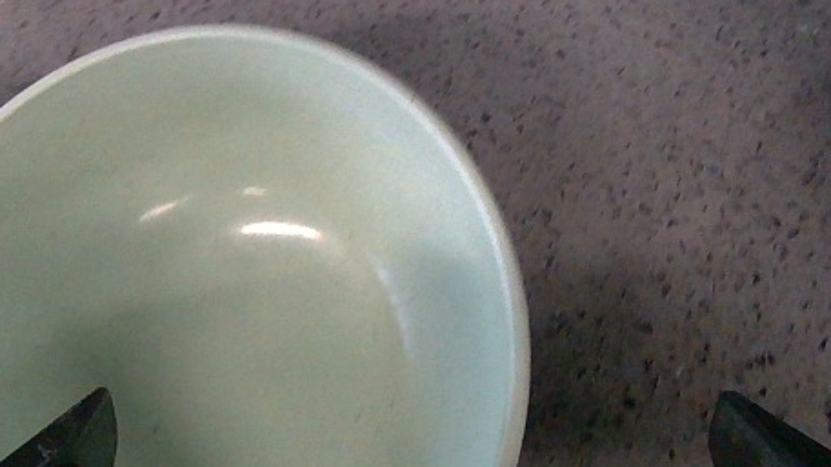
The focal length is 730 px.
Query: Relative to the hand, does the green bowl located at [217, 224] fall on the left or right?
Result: Left!
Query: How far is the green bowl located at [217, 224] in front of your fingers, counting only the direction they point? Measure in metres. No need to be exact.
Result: It's 0.08 metres.
